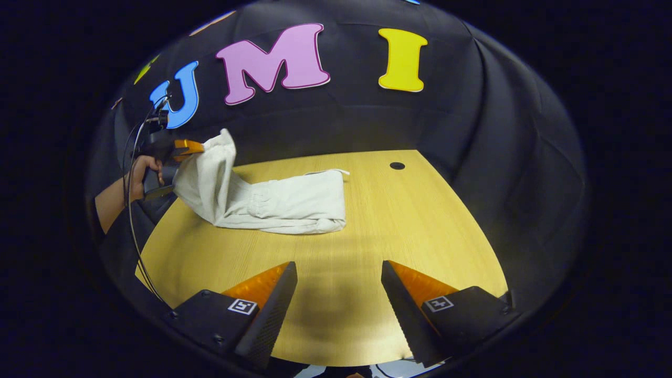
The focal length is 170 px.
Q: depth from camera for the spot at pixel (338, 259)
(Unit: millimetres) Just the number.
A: 322
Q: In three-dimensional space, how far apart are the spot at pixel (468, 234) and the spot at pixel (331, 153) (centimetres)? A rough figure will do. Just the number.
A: 59
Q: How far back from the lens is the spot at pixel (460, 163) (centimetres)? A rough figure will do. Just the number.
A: 58
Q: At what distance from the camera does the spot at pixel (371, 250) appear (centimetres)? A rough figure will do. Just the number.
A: 33
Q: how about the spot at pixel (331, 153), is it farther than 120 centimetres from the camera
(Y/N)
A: N
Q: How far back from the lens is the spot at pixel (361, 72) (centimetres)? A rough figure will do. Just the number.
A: 40
